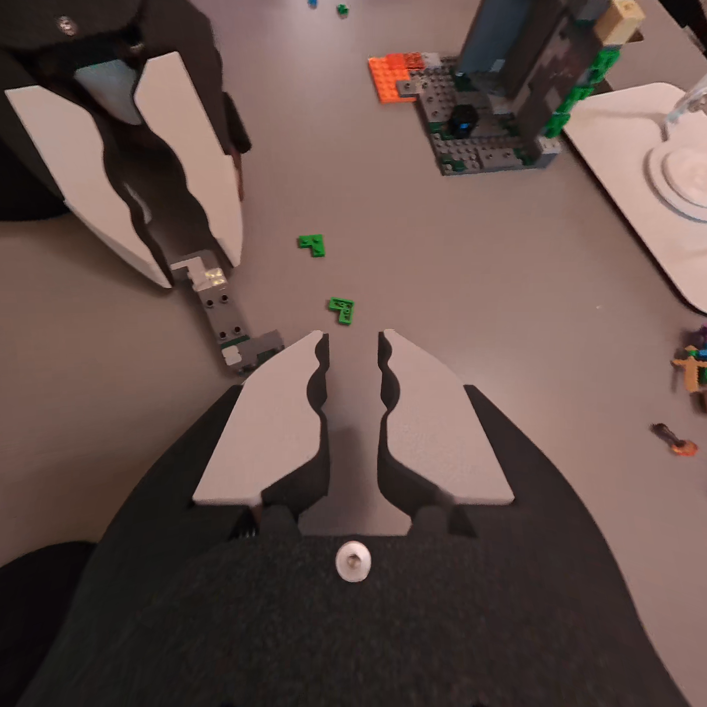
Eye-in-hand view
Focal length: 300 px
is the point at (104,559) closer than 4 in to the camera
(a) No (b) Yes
b
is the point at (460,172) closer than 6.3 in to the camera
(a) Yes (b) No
b
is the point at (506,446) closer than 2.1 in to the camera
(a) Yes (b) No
b
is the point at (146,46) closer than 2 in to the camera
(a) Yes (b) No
b
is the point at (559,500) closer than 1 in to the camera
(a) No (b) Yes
a
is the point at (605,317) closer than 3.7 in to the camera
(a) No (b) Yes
a
